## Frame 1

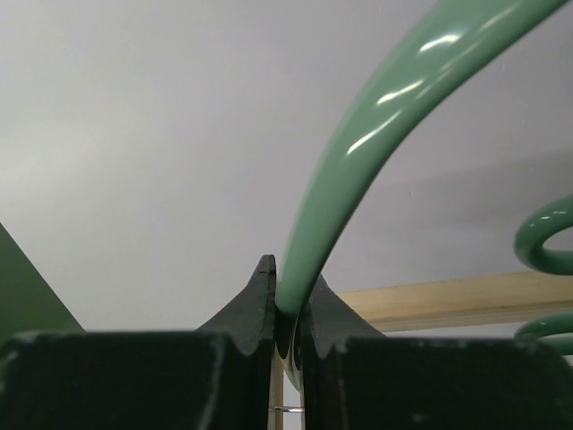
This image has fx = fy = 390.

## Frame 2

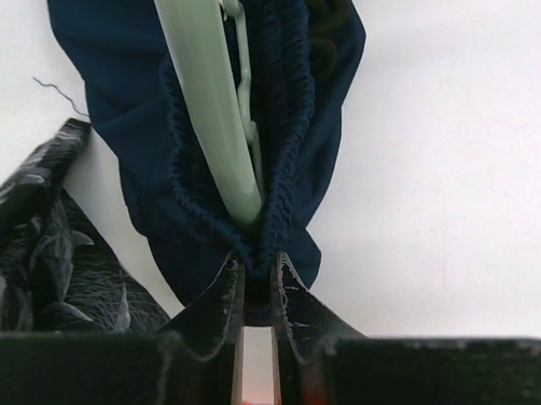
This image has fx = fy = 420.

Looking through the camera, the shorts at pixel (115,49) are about 25.0 cm away.
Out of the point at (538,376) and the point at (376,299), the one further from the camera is the point at (376,299).
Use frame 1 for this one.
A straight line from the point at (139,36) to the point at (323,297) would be 29.8 cm long.
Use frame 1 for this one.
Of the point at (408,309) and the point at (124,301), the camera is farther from the point at (124,301).
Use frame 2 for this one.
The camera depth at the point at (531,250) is 25.6 cm.
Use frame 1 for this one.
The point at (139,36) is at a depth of 31.3 cm.
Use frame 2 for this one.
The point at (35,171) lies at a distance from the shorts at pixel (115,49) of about 8.9 cm.
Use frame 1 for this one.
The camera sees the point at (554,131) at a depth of 26.4 cm.
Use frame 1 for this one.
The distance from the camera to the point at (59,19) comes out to 32.3 cm.
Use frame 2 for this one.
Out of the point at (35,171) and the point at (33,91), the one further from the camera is the point at (33,91).
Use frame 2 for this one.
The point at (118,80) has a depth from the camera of 25.7 cm.
